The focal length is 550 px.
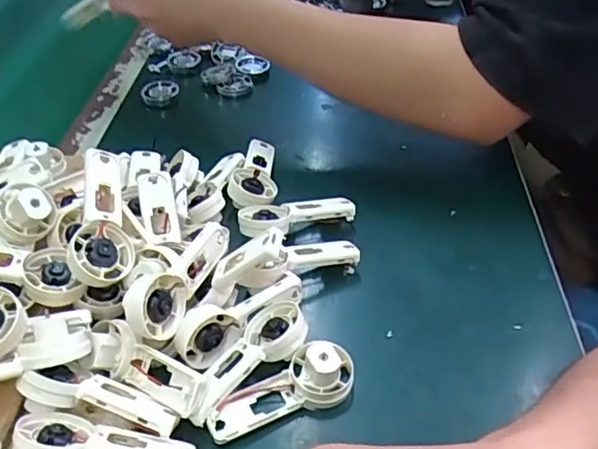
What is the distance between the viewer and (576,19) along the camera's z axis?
0.40 meters

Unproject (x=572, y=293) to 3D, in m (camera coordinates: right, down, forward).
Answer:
(0.379, 0.096, 0.767)

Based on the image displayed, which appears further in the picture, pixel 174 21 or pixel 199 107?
pixel 199 107

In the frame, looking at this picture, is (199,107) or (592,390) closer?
(592,390)

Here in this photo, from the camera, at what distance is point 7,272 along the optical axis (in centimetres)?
34.1

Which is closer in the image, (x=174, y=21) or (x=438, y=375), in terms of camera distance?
(x=438, y=375)

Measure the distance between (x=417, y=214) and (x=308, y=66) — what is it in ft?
0.51

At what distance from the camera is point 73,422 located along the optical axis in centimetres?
31.1

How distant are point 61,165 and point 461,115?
0.34 meters

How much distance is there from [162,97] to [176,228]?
0.24m

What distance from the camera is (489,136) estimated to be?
0.46 meters

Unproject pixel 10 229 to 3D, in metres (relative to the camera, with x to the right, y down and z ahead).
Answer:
(-0.185, 0.003, 0.355)

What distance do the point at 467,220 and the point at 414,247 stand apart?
0.173ft

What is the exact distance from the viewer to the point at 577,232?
2.113ft

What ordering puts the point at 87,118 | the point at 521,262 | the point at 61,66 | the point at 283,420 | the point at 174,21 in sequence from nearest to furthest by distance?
the point at 283,420
the point at 521,262
the point at 174,21
the point at 87,118
the point at 61,66

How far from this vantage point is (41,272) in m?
0.35

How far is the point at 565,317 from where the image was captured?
1.242 ft

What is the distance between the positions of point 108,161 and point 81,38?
61.4cm

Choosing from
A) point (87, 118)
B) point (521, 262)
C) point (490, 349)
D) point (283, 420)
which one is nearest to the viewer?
point (283, 420)

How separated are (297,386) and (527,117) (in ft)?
0.94

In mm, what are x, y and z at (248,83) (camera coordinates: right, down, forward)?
(-55, -154, 604)

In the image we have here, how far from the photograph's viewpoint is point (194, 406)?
0.31 m

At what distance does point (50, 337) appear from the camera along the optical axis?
311mm
